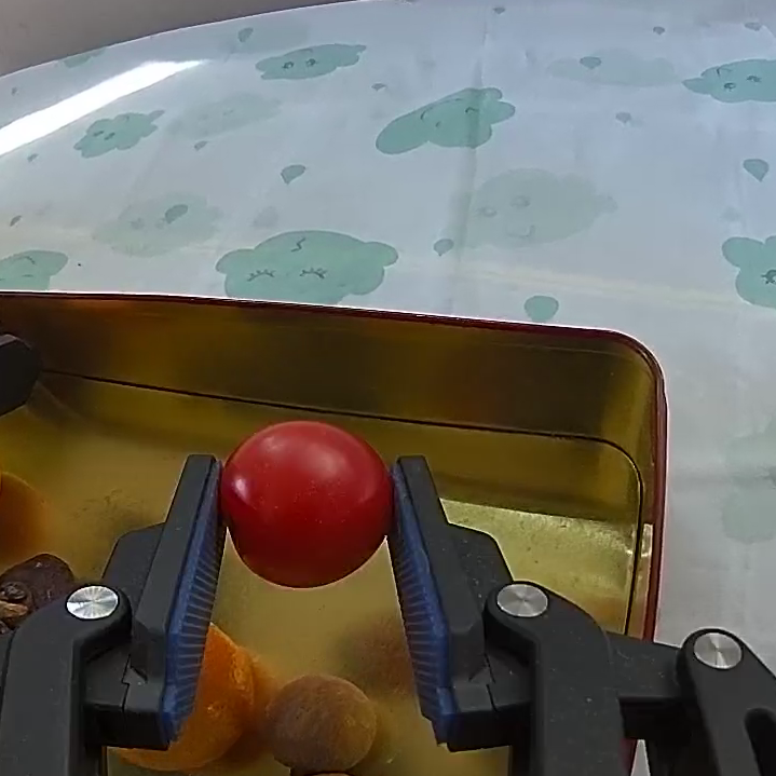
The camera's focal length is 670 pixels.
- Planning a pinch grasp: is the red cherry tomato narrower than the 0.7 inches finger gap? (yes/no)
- No
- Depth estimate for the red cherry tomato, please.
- 4.1 inches
